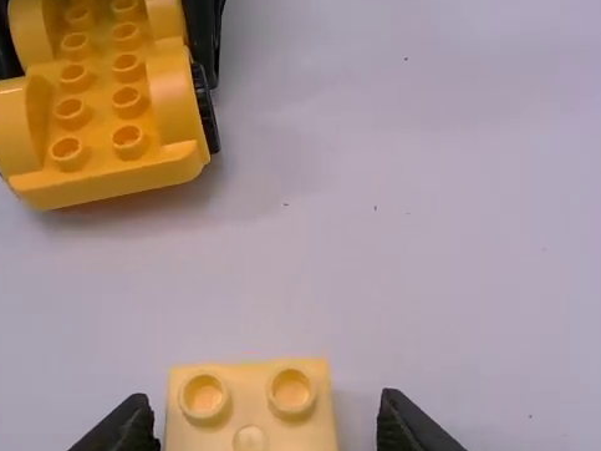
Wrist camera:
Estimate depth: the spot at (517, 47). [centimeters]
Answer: ~20 centimeters.
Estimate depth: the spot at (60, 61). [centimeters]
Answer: ~15 centimeters.
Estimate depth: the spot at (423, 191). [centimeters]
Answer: ~15 centimeters.
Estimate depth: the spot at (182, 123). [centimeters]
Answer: ~13 centimeters.
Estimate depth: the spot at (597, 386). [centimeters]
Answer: ~11 centimeters.
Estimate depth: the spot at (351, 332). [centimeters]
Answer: ~12 centimeters.
